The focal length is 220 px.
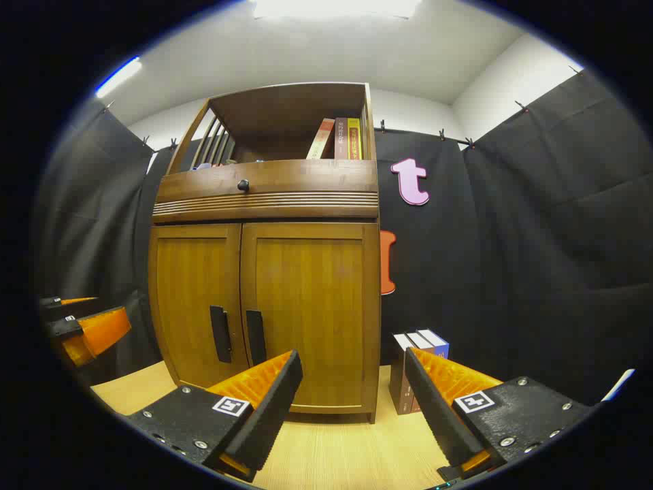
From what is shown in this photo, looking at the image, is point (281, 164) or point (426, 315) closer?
point (281, 164)

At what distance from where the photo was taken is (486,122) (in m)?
1.196

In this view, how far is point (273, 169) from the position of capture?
46.1 centimetres

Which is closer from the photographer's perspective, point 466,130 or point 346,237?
point 346,237

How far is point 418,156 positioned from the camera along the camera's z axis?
102.5cm

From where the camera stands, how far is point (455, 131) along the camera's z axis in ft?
5.132

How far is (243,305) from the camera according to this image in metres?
0.416

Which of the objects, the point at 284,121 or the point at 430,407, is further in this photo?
the point at 284,121

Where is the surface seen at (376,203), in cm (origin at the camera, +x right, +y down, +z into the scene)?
(10.1, -9.7, 43.0)

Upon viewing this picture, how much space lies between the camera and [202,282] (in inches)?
16.71

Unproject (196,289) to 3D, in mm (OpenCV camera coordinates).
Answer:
(-297, 110, 422)

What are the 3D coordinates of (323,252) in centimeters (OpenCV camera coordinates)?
(-0.6, 1.7, 42.6)

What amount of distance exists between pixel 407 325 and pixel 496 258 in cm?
57.8

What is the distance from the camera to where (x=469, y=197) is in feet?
3.118

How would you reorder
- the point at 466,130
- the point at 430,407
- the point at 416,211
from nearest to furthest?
the point at 430,407 < the point at 416,211 < the point at 466,130

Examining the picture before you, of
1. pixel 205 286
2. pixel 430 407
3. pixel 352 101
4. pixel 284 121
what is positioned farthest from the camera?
pixel 284 121

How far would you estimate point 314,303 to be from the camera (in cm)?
41.3

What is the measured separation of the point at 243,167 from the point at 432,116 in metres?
2.070

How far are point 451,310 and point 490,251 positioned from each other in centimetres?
39.2

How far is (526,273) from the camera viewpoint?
645 millimetres

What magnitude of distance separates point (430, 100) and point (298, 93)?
199.1 cm

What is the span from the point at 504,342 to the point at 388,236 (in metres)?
0.832

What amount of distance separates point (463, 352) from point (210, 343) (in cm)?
109.1
